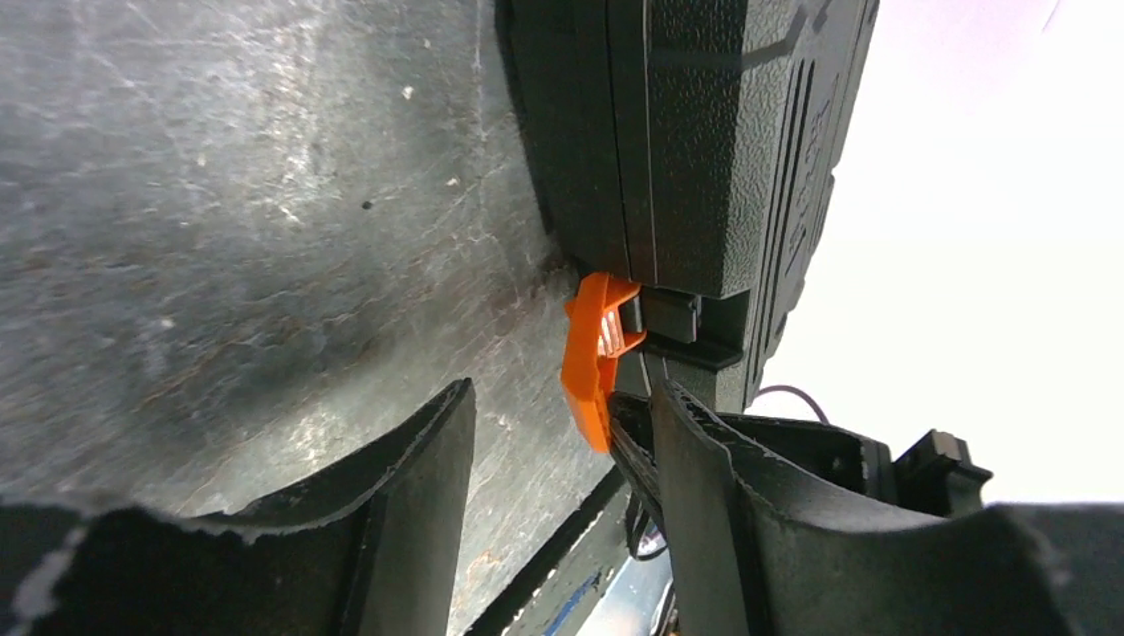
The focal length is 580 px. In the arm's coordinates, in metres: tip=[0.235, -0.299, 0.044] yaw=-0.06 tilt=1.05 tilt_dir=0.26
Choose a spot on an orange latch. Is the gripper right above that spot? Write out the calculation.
Orange latch: pixel (598, 341)
Where the gripper would land: (452, 346)
Offset right in the picture ≈ 0.026 m
Offset up in the picture ≈ -0.002 m
Picture right, in the arm's axes = (cos(yaw), sin(yaw)) = (cos(-0.06), sin(-0.06)) = (0.998, -0.060)
Picture up, in the arm's axes = (-sin(yaw), cos(yaw)) = (0.060, 0.998)
Move = offset right * picture right + offset up * picture up = 0.026 * (0.998, -0.060) + (-0.002) * (0.060, 0.998) = (0.026, -0.004) m
Goal = tip + move = (0.235, -0.299) + (0.026, -0.004) = (0.261, -0.303) m
Distance to move = sqrt(0.026^2 + (-0.004)^2) = 0.026 m
Lined up (within 0.02 m)? 0.026 >= 0.02, so no
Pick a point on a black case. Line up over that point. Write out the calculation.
Black case: pixel (688, 96)
Where the gripper would land: (452, 346)
Offset right in the picture ≈ 0.022 m
Offset up in the picture ≈ 0.070 m
Picture right, in the arm's axes = (cos(yaw), sin(yaw)) = (cos(-0.06), sin(-0.06)) = (0.998, -0.060)
Picture up, in the arm's axes = (-sin(yaw), cos(yaw)) = (0.060, 0.998)
Move = offset right * picture right + offset up * picture up = 0.022 * (0.998, -0.060) + 0.070 * (0.060, 0.998) = (0.026, 0.069) m
Goal = tip + move = (0.235, -0.299) + (0.026, 0.069) = (0.261, -0.230) m
Distance to move = sqrt(0.026^2 + 0.069^2) = 0.074 m
Already lined up (within 0.02 m)? 0.074 >= 0.02, so no
